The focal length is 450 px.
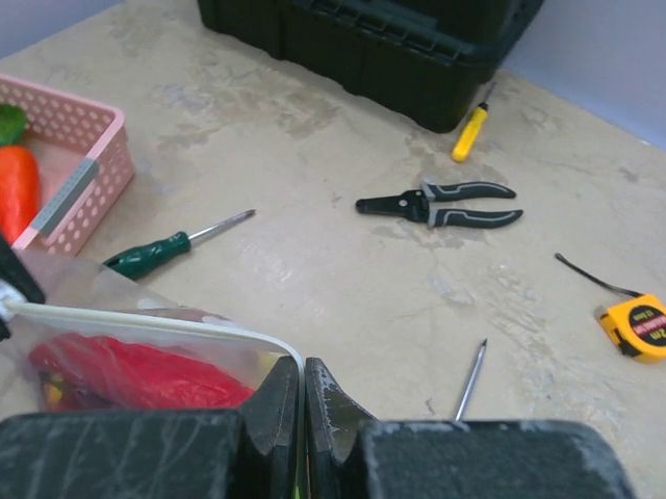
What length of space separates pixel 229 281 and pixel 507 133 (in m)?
0.381

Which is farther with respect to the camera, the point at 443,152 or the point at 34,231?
the point at 443,152

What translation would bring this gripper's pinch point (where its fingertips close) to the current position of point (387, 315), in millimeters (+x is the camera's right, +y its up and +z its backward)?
(60, -24, -277)

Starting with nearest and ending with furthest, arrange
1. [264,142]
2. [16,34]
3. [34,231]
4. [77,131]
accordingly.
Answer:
[34,231] → [77,131] → [264,142] → [16,34]

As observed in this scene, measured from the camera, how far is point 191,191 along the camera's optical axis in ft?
1.576

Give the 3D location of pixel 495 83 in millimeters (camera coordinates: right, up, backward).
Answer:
(216, 221, -613)

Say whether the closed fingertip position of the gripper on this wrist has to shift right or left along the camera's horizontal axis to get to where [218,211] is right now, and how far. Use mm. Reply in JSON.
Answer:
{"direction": "left", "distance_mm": 111}

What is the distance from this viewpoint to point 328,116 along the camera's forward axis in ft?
1.826

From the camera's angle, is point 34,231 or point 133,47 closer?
point 34,231

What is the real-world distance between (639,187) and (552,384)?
280 millimetres

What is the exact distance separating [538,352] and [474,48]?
0.295 meters

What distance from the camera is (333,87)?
58.5cm

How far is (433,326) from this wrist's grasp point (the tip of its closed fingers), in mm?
295

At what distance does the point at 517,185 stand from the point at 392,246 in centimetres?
17.3

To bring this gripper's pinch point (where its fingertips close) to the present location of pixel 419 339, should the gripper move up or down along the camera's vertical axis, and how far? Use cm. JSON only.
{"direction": "down", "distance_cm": 4.4}

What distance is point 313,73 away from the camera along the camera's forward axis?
23.51 inches

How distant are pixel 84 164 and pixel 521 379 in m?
0.428

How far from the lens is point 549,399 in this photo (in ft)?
1.288

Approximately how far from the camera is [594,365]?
41.3cm

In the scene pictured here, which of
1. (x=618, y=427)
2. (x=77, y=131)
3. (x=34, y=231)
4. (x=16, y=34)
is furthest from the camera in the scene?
(x=16, y=34)

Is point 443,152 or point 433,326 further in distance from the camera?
point 443,152

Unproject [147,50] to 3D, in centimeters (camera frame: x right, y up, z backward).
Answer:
(-25.4, 27.2, -60.2)

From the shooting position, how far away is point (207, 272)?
43.1 centimetres

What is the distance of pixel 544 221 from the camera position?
0.495 m

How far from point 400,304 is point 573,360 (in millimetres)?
162

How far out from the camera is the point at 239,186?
0.490m

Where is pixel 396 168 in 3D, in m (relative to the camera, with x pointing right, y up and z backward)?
(0.072, 0.092, -0.520)
